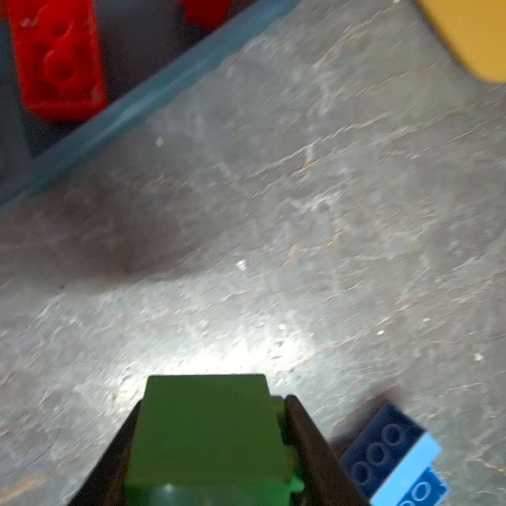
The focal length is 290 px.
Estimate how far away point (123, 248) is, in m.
0.157
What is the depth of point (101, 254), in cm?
15.5
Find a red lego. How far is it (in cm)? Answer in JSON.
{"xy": [54, 30], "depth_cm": 11.9}
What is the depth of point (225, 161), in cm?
16.4
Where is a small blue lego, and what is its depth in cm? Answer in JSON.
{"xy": [391, 454], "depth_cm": 18.6}
